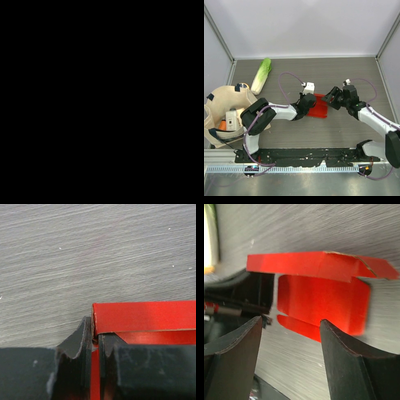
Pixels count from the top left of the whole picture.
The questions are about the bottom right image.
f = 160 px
How far is pixel (x=326, y=354) to the box seen at (x=325, y=298) in m?
0.119
At what distance from the camera does pixel (x=341, y=377) appear in m?
0.084
Distance between pixel (x=317, y=311) and pixel (x=291, y=250) please
Give it in m.
0.114
distance camera pixel (x=291, y=250)
Give it in m.
0.272
Length of the straight line joining pixel (x=259, y=349) and pixel (x=311, y=283) in m?
0.287
For this photo, is pixel (x=311, y=283) or pixel (x=326, y=354) closer to the camera?
pixel (x=326, y=354)
nearer the camera? pixel (x=356, y=230) or pixel (x=317, y=311)
pixel (x=356, y=230)
Please tell me the depth of the box seen at (x=325, y=298) as seen from the camera. Give it in m.
0.228
